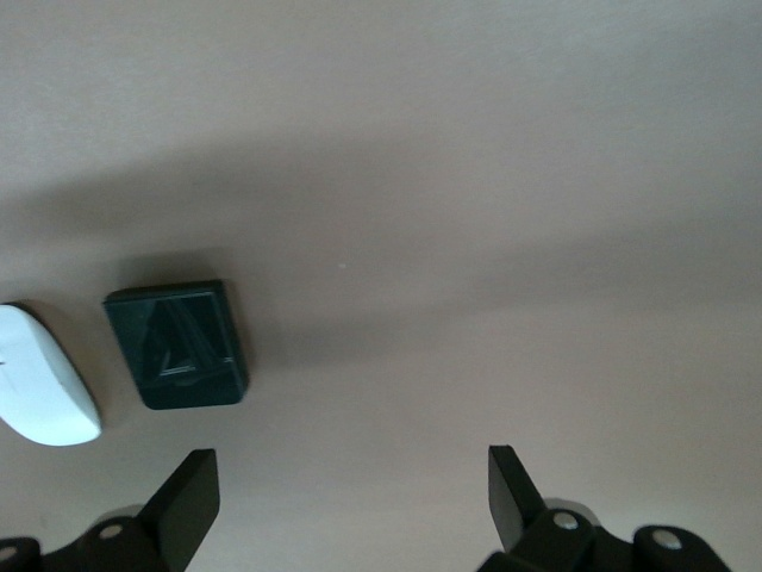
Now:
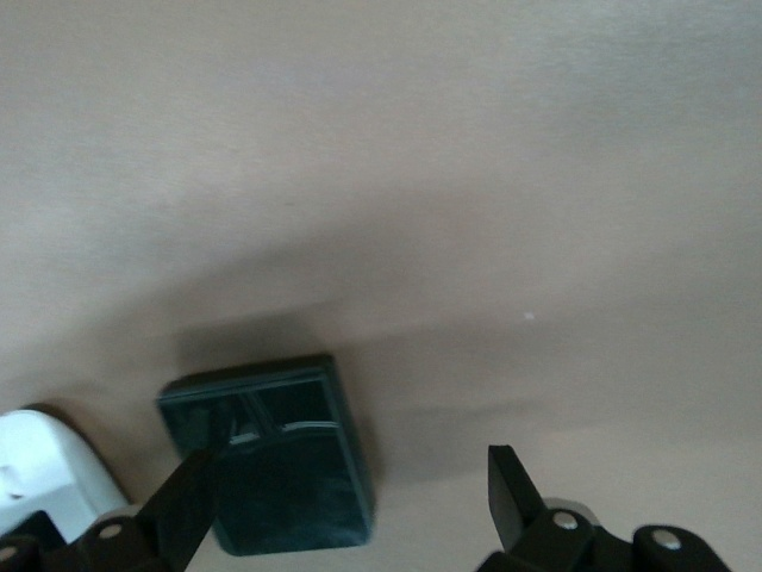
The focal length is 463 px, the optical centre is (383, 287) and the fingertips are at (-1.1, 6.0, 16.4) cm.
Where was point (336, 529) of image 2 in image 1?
[219, 392]
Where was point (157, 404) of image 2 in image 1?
[104, 306]
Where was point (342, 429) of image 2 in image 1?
[224, 328]
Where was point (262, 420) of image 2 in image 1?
[186, 323]
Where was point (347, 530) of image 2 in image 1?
[226, 393]
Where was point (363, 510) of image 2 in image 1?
[237, 380]
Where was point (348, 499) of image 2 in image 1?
[227, 372]
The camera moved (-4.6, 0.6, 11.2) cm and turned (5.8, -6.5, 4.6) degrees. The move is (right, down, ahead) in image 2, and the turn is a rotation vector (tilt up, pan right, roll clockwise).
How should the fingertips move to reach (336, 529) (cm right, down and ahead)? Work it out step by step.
Same point in image 1: (219, 392)
Lens distortion: small
Without the rotation = (219, 392) rotated by (-5.8, 6.5, -4.6) degrees = (283, 449)
Shift in y = 449 − 529 = -80 px
Pixels from centre = 449 − 287 = 162 px
Depth = (focal length × move down − pixels from centre × move ahead) / shift = (463 × 0.6 − 162 × 11.2) / (-80) = (277.8 − 1814.4) / (-80) = -1536.6 / (-80) = 19.2 cm
Right of the camera = (x − centre x) × depth / focal length = (336 − 383) × 19.2 / 463 = -1.9 cm
Down from the camera = (y − centre y) × depth / focal length = (529 − 287) × 19.2 / 463 = 10.0 cm
Offset = (right, down, depth) − fingertips = (-1.9, 10.0, 19.2) − (-1.1, 6.0, 16.4) = (-0.8, 4.0, 2.8) cm
Between the fingers? no
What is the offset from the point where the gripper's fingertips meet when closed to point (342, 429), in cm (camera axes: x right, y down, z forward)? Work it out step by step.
Same point in image 1: (224, 328)
Lens distortion: small
Without the rotation = (224, 328) rotated by (-5.8, 6.5, -4.6) degrees = (284, 384)
Shift in x = 284 − 342 = -58 px
Pixels from centre = 284 − 383 = -99 px
Depth = (focal length × move right − pixels from centre × move ahead) / shift = (463 × (-4.6) − (-99) × 11.2) / (-58) = (-2129.8 − (-1108.8)) / (-58) = -1021 / (-58) = 17.6 cm
Right of the camera = (x − centre x) × depth / focal length = (342 − 383) × 17.6 / 463 = -1.6 cm
Down from the camera = (y − centre y) × depth / focal length = (429 − 287) × 17.6 / 463 = 5.4 cm
Offset = (right, down, depth) − fingertips = (-1.6, 5.4, 17.6) − (-1.1, 6.0, 16.4) = (-0.5, -0.6, 1.2) cm
Between the fingers? maybe
